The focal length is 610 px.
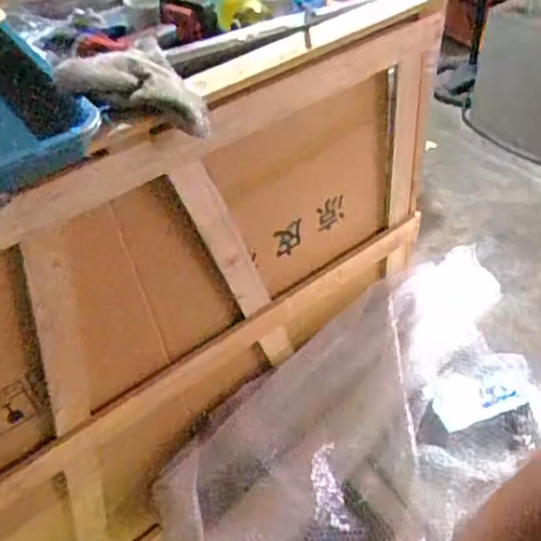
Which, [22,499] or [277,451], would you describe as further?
[277,451]

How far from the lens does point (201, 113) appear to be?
811 mm

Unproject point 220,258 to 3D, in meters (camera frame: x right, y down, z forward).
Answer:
(-0.086, -0.021, 1.042)

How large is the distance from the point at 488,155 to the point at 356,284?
1.283 meters

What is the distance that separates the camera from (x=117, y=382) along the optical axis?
1036mm

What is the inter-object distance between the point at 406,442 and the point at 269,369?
0.304 m

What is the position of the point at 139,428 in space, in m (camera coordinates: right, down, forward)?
(-0.242, 0.292, 1.129)

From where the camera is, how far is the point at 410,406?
1193 mm

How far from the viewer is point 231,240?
3.397 ft

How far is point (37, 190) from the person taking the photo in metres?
0.721

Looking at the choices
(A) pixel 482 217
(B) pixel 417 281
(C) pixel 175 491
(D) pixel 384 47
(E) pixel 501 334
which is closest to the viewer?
(D) pixel 384 47

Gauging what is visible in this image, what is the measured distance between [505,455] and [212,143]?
0.812 meters

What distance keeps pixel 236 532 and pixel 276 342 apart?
0.360m

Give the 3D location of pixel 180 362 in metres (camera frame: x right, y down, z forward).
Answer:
(-0.164, 0.168, 1.110)

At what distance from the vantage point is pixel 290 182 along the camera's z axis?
1.062 m

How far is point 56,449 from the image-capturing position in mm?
1019

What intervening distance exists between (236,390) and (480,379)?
0.497m

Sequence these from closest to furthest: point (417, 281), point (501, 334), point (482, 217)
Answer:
point (417, 281)
point (501, 334)
point (482, 217)

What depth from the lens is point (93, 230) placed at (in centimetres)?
84.1

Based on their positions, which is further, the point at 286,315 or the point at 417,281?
the point at 417,281

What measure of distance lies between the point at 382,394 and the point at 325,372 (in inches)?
5.03

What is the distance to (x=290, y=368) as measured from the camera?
126.7 cm

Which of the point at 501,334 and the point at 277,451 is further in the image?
the point at 501,334
